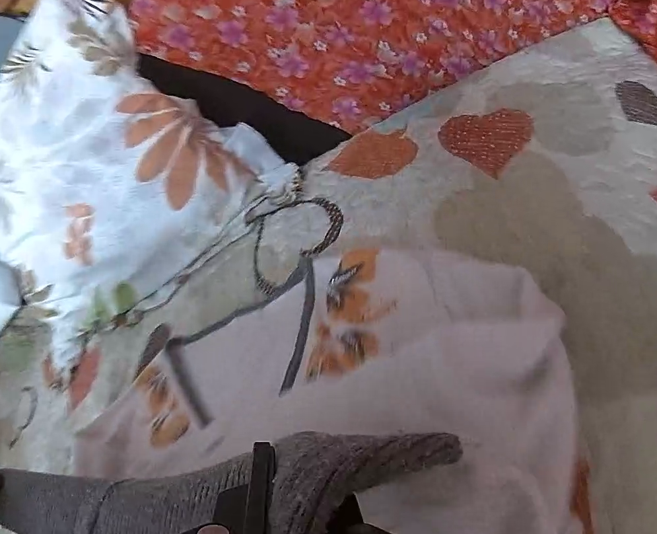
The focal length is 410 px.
How much distance separates the camera from point <353, 348> (millimeters)?
Answer:
271
Nearer to camera: point <60, 383>, or point <16, 138>?
Answer:
point <16, 138>
What is the distance between the camera and point <372, 144> (millimeters)?
Answer:
410
depth from camera for point <201, 278>
(in millimeters)
Answer:
424
What's the depth to point <104, 38> (millimeters)?
Answer:
342
Along the viewing direction, how far away is point <18, 434> (millimeters)?
Answer:
467
Based on this photo, what's the distance between point <104, 38> and point <16, 138> (millimeters)?
Answer:
162
